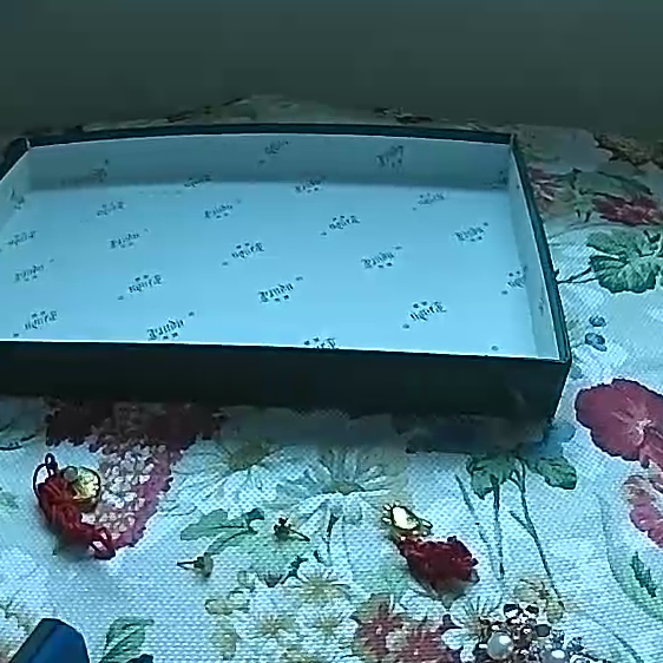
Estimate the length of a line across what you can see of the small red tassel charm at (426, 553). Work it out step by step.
Actual span ≈ 3.7 cm
Edges: (388, 530), (472, 581)
Span in pixels = √((472 - 388)² + (581 - 530)²) = 98 px
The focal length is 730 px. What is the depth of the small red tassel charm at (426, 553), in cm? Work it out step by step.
Depth = focal length × actual span / span in pixels = 730 × 3.7 / 98 = 27.6 cm
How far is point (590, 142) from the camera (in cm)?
54.8
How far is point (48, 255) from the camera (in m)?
0.392
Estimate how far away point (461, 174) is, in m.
0.445
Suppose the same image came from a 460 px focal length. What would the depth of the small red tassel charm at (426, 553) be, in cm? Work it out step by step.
Depth = focal length × actual span / span in pixels = 460 × 3.7 / 98 = 17.4 cm
